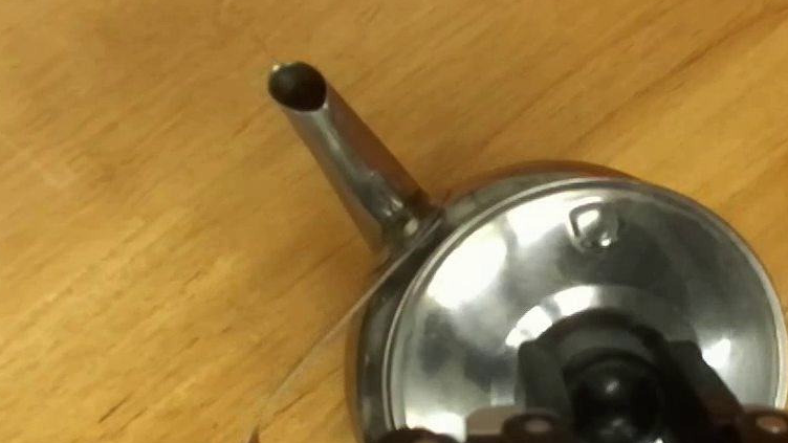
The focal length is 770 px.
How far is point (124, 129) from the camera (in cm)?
23.7
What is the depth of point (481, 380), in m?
0.178
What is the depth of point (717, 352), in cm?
18.5
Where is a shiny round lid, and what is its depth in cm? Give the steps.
Position in the image: (584, 244)
Endpoints: (393, 321), (769, 282)
Size in the image = √((769 − 393)² + (321 − 282)²) = 378 px
Actual size ≈ 9.1 cm
Depth = focal length × actual size / size in the image = 770 × 9.1 / 378 = 18.5 cm
